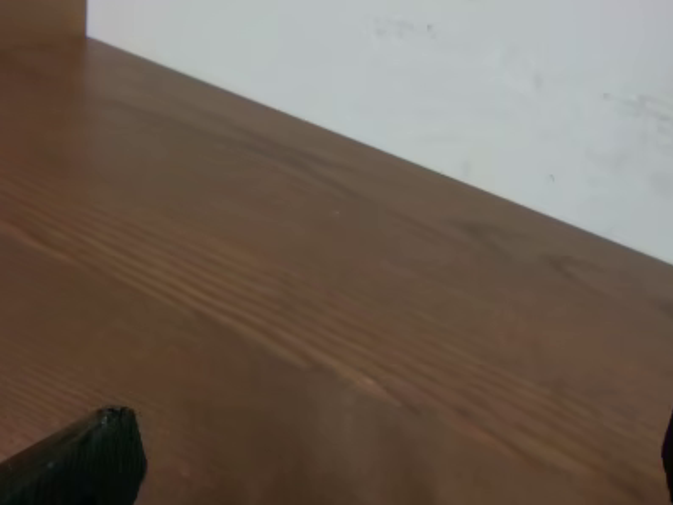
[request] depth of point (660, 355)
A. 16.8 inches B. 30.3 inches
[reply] A. 16.8 inches
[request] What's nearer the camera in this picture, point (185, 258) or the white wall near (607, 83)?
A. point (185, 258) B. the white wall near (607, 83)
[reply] A. point (185, 258)
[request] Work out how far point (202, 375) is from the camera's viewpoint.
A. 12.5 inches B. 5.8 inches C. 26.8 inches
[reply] A. 12.5 inches
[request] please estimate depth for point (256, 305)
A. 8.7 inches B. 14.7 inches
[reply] B. 14.7 inches
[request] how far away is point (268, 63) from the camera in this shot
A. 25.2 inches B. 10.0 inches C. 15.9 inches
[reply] A. 25.2 inches
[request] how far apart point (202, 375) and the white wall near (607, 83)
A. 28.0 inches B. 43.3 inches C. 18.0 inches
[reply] C. 18.0 inches
